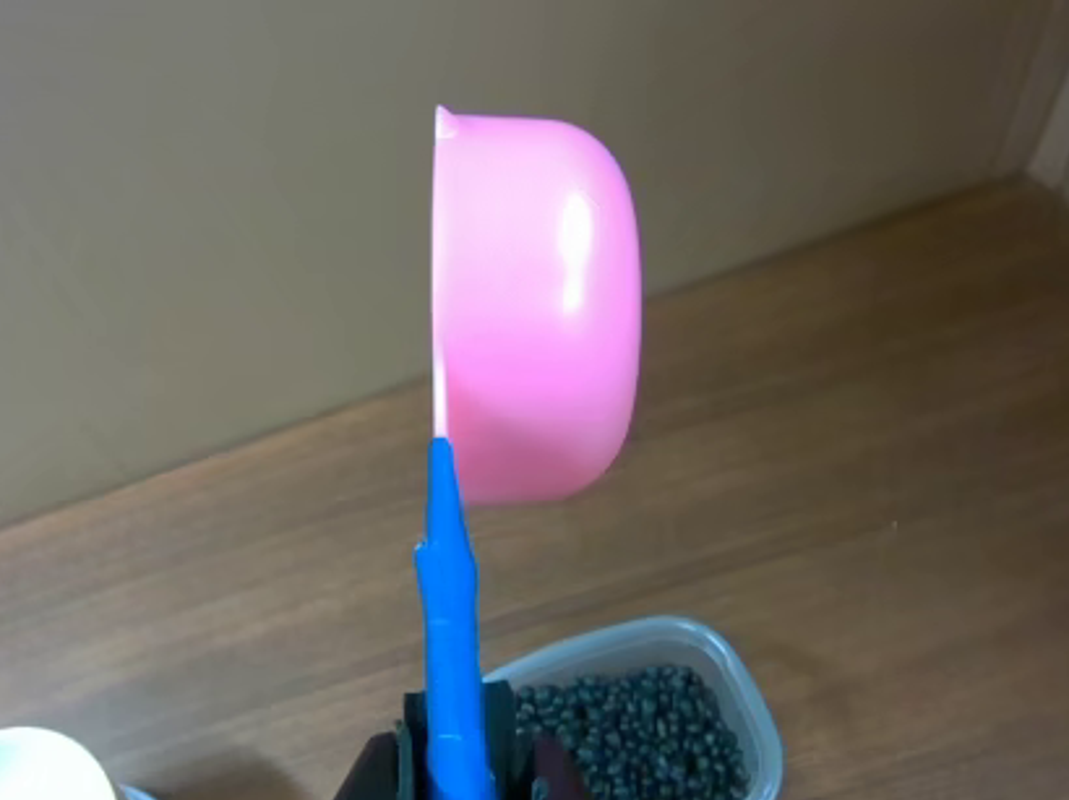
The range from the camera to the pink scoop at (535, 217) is 5 in.
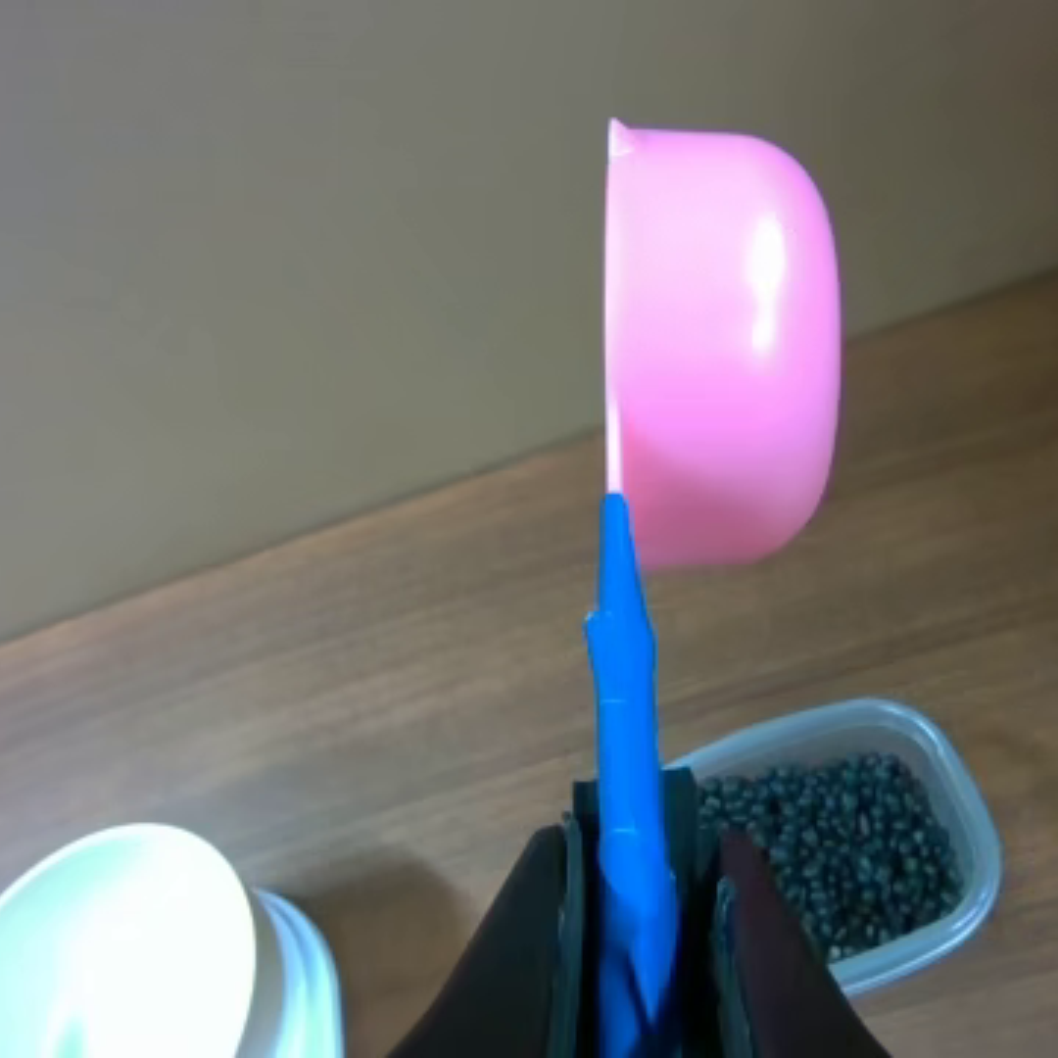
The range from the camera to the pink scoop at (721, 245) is 5 in.
